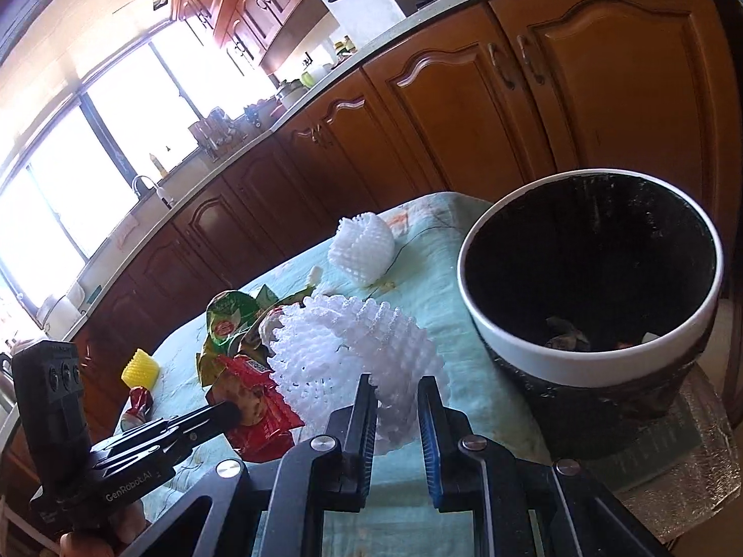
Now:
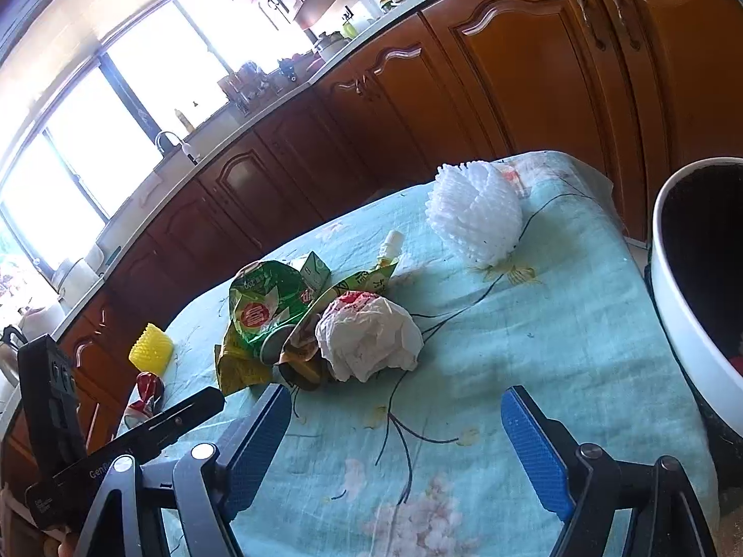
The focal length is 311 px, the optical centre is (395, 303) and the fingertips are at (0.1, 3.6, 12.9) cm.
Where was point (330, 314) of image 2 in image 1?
[266, 318]
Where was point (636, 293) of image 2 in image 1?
[451, 288]
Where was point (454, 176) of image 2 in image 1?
[349, 225]
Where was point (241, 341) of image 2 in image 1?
[214, 346]
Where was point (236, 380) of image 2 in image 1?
[212, 374]
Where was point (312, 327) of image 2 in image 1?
[257, 329]
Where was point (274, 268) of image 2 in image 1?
[237, 296]
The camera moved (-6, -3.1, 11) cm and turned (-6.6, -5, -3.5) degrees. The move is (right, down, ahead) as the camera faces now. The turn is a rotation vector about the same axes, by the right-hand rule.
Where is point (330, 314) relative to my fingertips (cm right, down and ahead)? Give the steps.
Same point in image 1: (266, 318)
Lens distortion: small
Without the rotation = (266, 318) rotated by (6.6, 5, 3.5) degrees = (297, 275)
Parallax in y = 275 - 314 = -39 px
Pixels from centre = 275 - 303 = -28 px
Depth = (focal length * move down - pixels from centre * move ahead) / parallax = (311 * (-3.1) - (-28) * 11) / (-39) = (-964.1 - (-308)) / (-39) = -656.1 / (-39) = 16.8 cm
Right of the camera = (x - centre x) * depth / focal length = (330 - 395) * 16.8 / 311 = -3.5 cm
Down from the camera = (y - centre y) * depth / focal length = (314 - 303) * 16.8 / 311 = 0.6 cm
Offset = (right, down, depth) - fingertips = (-3.5, 0.6, 16.8) - (0.1, 3.6, 12.9) = (-3.6, -3.0, 3.9) cm
Between the fingers? no
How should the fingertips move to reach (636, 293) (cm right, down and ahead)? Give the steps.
Same point in image 1: (451, 288)
Lens distortion: too large to triangulate
Estimated depth: about 12.8 cm
Right of the camera: about 12.8 cm
Down from the camera: about -0.6 cm
Offset = (right, down, depth) - fingertips = (12.8, -0.6, 12.8) - (0.1, 3.6, 12.9) = (12.7, -4.2, -0.1) cm
Between the fingers? no
